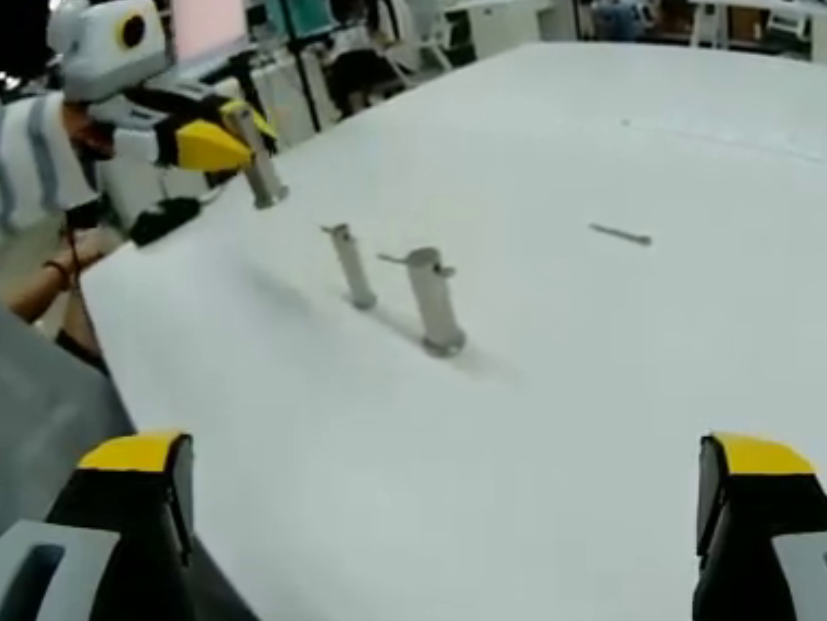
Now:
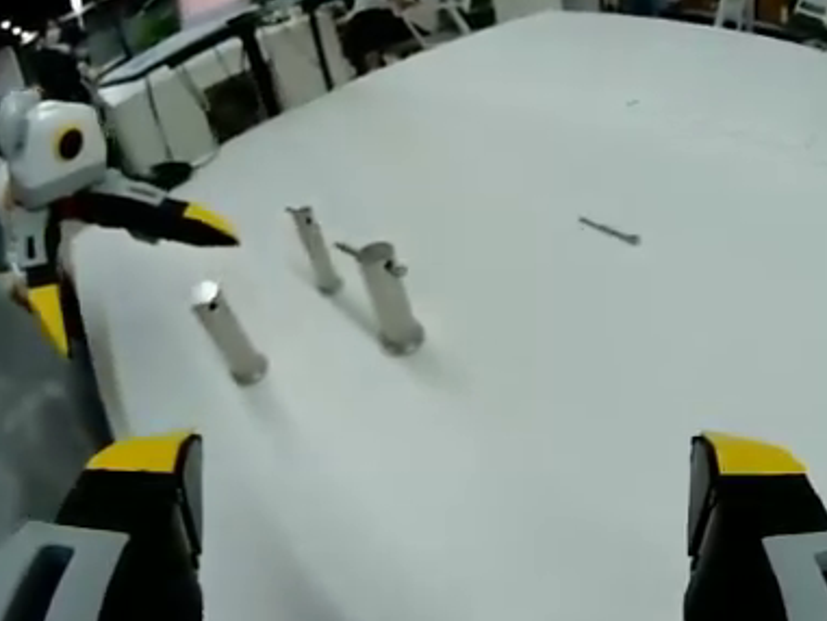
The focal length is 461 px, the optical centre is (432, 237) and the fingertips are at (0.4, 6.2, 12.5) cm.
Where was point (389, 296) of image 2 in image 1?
[435, 300]
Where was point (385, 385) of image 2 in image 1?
[429, 388]
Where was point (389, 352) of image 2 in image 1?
[433, 355]
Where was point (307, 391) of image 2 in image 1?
[350, 399]
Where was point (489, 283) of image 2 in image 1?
[519, 287]
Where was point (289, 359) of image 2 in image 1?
[330, 370]
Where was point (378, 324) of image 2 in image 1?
[422, 329]
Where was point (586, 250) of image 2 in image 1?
[601, 254]
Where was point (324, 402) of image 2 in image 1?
[373, 406]
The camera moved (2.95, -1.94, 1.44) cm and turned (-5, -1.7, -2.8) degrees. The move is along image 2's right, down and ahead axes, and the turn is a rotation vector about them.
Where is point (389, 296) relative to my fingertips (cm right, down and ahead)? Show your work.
In image 1: (435, 300)
Lens distortion: small
With the camera's turn undone = (435, 300) rotated by (5, 1.7, 2.8) degrees = (447, 260)
Shift in x = 447 − 389 = 58 px
Pixels from centre = 447 − 432 = 15 px
Depth = (focal length × move right − pixels from centre × move ahead) ÷ shift = (461 × 2.95 − 15 × 1.44) ÷ 58 = (1359.95 − 21.6) ÷ 58 = 1338.35 ÷ 58 = 23.1 cm
Right of the camera = (x − centre x) × depth ÷ focal length = (389 − 432) × 23.1 ÷ 461 = -2.2 cm
Down from the camera = (y − centre y) × depth ÷ focal length = (296 − 237) × 23.1 ÷ 461 = 3.0 cm
From the fingertips = (right, down, depth) − fingertips = (-2.2, 3.0, 23.1) − (0.4, 6.2, 12.5) = (-2.6, -3.2, 10.6) cm
Between the fingers? no
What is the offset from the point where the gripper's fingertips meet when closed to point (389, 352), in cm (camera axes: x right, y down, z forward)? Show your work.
In image 1: (433, 355)
Lens distortion: small
With the camera's turn undone = (433, 355) rotated by (5, 1.7, 2.8) degrees = (442, 313)
Shift in x = 442 − 389 = 53 px
Pixels from centre = 442 − 432 = 10 px
Depth = (focal length × move right − pixels from centre × move ahead) ÷ shift = (461 × 2.95 − 10 × 1.44) ÷ 53 = (1359.95 − 14.4) ÷ 53 = 1345.55 ÷ 53 = 25.4 cm
Right of the camera ≈ -2.5 cm
Down from the camera ≈ 6.5 cm
From the fingertips = (right, down, depth) − fingertips = (-2.5, 6.5, 25.4) − (0.4, 6.2, 12.5) = (-2.9, 0.3, 12.9) cm
Between the fingers? no
